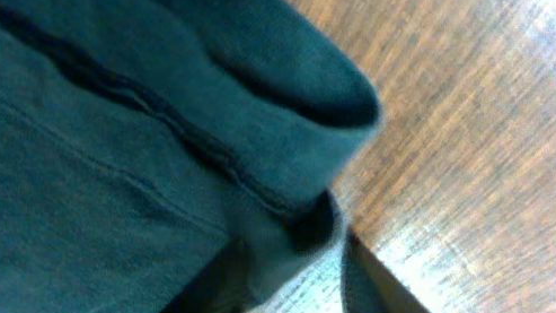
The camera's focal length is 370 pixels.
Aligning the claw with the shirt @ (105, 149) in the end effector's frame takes 0.045 m left and 0.029 m up.
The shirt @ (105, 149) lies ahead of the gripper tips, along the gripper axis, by 0.005 m.
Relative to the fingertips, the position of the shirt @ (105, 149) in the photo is higher.
